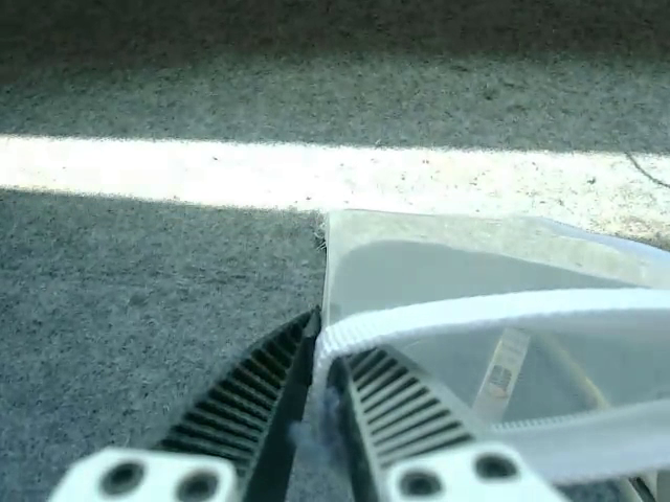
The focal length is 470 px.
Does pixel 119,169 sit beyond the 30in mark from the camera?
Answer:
no
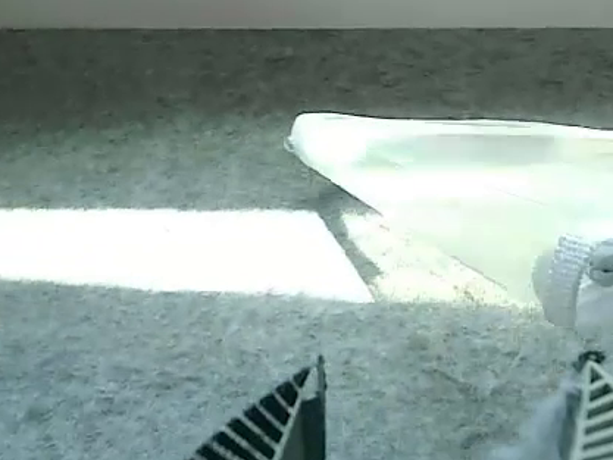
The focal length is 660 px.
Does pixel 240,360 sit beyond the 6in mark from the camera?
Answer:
yes
